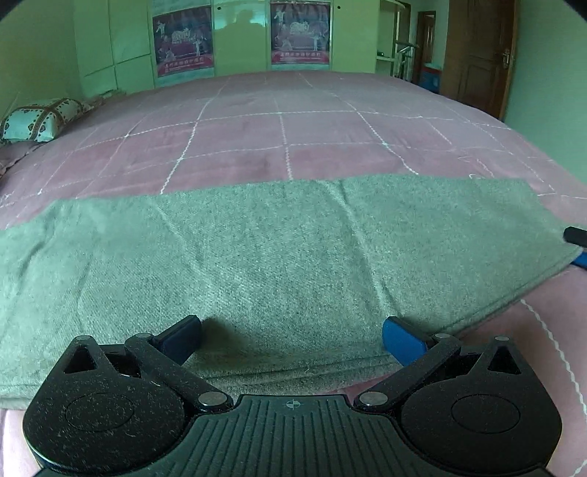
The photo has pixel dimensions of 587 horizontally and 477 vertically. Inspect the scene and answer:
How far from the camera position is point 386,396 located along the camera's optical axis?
63mm

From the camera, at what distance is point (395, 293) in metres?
0.16

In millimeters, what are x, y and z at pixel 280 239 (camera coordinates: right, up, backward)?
(-9, 11, -204)

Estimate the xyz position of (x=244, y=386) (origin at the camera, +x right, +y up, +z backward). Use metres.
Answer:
(-0.024, -0.065, -0.125)

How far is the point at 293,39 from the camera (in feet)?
4.54

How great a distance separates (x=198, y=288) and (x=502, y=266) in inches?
8.85

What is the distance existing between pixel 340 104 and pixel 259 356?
1.848 ft

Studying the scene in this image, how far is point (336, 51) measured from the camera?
4.845 feet

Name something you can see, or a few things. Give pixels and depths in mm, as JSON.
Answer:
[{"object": "grey pants", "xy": [256, 264], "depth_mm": 186}, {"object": "pink bedspread", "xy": [279, 139], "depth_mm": 373}]

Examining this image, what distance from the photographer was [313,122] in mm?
436

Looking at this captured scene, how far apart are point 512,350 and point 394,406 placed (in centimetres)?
5.2

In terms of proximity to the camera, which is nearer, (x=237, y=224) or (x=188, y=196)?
(x=237, y=224)

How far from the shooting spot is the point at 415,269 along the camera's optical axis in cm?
17.5

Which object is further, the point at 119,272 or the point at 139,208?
the point at 139,208

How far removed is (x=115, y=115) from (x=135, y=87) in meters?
1.15

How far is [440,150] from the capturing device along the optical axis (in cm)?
36.8

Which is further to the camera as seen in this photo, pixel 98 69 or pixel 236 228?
pixel 98 69

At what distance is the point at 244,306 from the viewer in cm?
16.0
